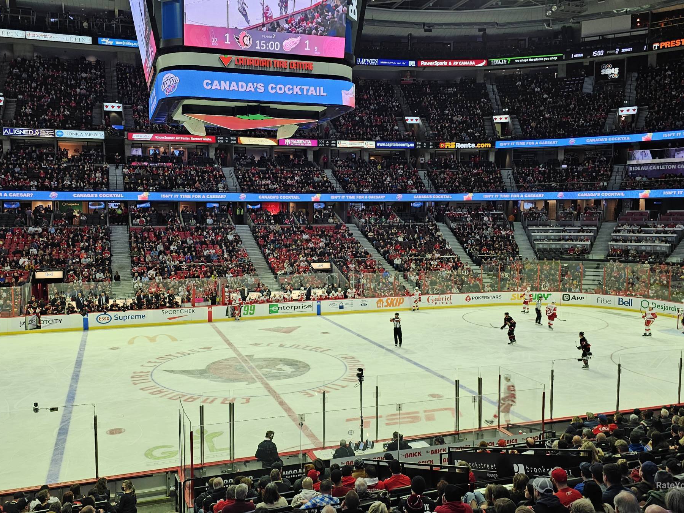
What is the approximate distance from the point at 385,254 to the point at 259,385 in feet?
79.3

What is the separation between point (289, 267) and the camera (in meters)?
34.7

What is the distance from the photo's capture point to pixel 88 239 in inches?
1346

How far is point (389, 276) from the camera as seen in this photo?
32400 millimetres

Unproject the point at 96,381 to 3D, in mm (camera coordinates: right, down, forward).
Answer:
(-7459, 3814, 17031)

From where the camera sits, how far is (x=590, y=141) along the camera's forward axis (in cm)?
4682

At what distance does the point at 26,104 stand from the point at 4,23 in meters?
7.31

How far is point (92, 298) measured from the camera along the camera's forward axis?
2633 centimetres

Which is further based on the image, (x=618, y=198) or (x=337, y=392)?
(x=618, y=198)

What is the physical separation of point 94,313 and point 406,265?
19269 mm

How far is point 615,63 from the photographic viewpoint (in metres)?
51.6

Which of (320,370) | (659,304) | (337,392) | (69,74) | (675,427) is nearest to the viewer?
(675,427)

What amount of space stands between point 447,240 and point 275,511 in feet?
127

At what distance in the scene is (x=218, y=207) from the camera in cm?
4378

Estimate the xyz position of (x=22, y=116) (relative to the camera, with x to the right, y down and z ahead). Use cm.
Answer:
(-2237, -981, 3896)

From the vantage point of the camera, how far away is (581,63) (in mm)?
53245

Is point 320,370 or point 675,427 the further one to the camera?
point 320,370

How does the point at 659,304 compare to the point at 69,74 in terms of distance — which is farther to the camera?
the point at 69,74

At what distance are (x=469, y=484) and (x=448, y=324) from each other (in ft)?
67.1

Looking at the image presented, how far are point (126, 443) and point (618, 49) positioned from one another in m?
49.5

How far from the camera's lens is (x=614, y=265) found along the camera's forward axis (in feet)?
107

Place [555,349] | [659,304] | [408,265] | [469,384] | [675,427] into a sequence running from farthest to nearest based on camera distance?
[408,265]
[659,304]
[555,349]
[469,384]
[675,427]

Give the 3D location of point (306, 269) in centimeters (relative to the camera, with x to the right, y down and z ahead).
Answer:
(-220, 80, 3537)
